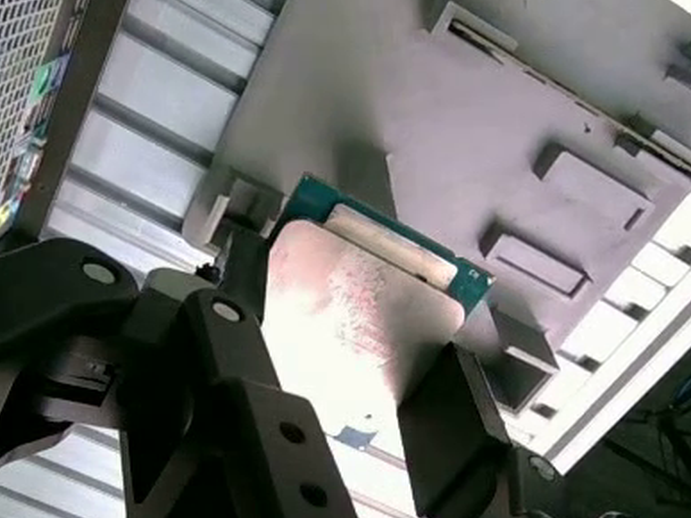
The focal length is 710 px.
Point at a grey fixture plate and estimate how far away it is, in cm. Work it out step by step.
Pixel: (495, 120)
Edges: (272, 39), (662, 221)
Apparent size = √((662 − 272)² + (221 − 39)²) = 430 px
Real size ≈ 21.5 cm
Depth = focal length × real size / apparent size = 710 × 21.5 / 430 = 35.5 cm
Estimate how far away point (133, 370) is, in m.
0.109
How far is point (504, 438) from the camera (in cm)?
13.1
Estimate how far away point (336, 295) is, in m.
0.146
